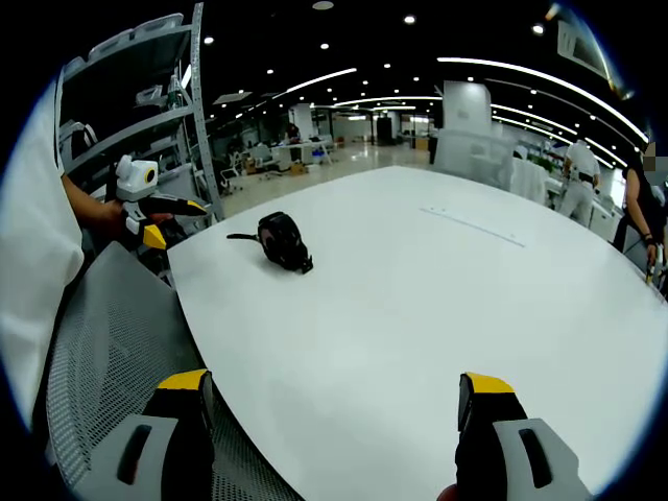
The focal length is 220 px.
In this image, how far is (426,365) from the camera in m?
0.192

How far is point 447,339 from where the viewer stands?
0.700 ft

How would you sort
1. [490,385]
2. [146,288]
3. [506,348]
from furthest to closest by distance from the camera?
[146,288]
[506,348]
[490,385]

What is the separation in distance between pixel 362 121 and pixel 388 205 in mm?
6317

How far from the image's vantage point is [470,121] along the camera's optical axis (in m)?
3.035

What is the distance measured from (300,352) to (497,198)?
708 millimetres

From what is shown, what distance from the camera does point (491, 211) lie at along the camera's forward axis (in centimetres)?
47.3

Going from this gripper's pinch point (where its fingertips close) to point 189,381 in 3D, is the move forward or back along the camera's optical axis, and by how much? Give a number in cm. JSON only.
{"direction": "back", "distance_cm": 4.3}

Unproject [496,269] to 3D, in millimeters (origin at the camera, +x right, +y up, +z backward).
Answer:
(261, -9, -294)

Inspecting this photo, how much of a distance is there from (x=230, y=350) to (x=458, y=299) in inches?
11.53

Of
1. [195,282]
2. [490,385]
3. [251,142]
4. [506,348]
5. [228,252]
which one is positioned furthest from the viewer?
[251,142]

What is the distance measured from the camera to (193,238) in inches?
21.29

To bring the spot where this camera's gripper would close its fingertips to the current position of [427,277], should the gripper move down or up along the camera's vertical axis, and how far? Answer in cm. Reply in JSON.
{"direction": "up", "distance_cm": 4.4}

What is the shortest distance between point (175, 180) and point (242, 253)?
3.608 ft

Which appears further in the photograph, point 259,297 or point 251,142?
point 251,142

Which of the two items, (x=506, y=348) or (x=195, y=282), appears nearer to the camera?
(x=506, y=348)

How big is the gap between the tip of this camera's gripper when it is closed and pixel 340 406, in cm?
7.9

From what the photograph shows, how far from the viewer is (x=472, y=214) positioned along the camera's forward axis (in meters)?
0.457

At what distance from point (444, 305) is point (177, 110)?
124.0 centimetres

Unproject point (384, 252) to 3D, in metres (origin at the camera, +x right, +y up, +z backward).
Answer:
(0.079, 0.020, -0.358)

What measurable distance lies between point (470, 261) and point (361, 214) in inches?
10.39

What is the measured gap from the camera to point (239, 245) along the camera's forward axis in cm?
46.6

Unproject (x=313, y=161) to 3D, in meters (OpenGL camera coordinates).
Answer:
(-0.548, 2.434, -4.798)

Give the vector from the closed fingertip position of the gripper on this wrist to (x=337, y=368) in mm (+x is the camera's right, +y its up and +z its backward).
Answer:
(-3, -42, -77)

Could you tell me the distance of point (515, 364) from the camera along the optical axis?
0.545 feet

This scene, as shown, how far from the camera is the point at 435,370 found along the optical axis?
0.187 meters

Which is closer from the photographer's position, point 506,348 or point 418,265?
point 506,348
